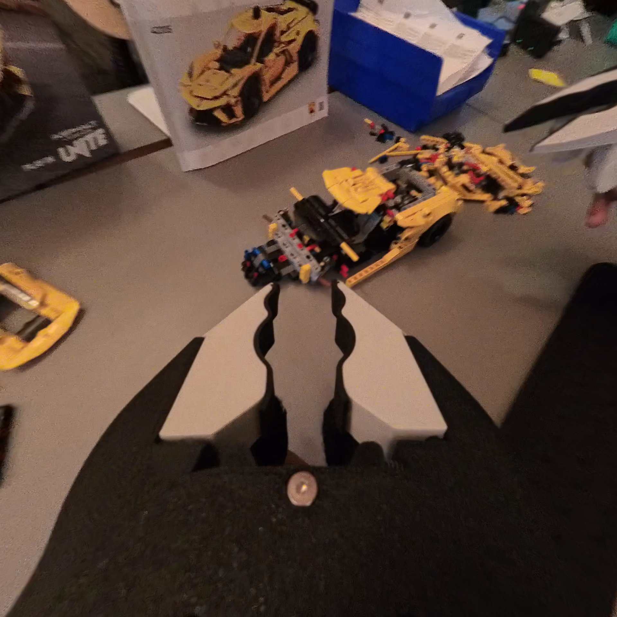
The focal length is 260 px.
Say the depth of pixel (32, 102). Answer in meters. 0.262 meters.
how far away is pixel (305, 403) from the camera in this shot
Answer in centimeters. 22.2 centimeters.
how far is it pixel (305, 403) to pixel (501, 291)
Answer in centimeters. 26.1 centimeters.
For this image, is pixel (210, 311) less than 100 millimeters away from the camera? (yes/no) No.
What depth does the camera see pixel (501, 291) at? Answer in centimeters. 30.2 centimeters.
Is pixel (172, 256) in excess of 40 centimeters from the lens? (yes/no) No.
